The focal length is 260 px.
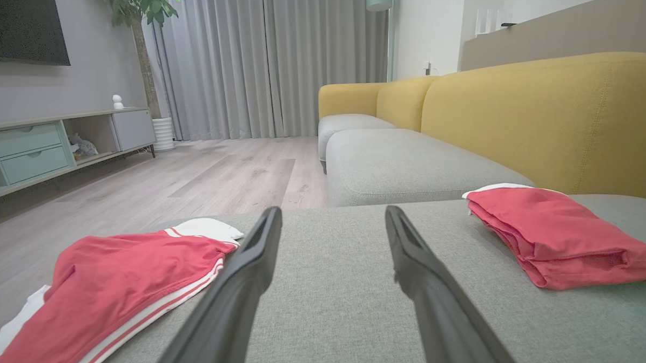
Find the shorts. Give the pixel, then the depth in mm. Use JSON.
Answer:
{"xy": [121, 289], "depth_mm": 240}

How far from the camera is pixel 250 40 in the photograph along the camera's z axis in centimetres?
338.2

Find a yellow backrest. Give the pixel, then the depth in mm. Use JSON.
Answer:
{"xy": [553, 121], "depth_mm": 705}

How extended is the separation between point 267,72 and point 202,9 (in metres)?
1.023

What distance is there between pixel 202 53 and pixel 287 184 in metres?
2.625

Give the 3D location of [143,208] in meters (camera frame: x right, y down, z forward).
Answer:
(-0.994, 0.151, 1.474)

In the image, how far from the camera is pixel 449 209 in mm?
453

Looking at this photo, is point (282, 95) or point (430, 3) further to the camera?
point (282, 95)

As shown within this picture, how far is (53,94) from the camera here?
1.982m

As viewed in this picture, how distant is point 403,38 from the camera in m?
2.850

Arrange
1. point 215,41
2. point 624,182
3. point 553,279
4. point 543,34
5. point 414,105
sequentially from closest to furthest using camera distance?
point 553,279 < point 624,182 < point 543,34 < point 414,105 < point 215,41

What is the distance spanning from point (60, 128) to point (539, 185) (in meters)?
2.529

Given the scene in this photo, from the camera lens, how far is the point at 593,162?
24.46 inches

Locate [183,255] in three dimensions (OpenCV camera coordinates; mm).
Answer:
(-171, 91, 322)

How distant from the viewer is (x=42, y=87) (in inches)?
74.57

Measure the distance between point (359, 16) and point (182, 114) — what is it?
2.614 metres

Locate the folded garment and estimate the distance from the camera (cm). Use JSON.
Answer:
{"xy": [558, 236], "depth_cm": 26.9}

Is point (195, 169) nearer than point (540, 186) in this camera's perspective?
No

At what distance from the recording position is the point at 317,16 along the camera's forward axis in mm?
3340

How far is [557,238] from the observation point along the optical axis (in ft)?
0.878
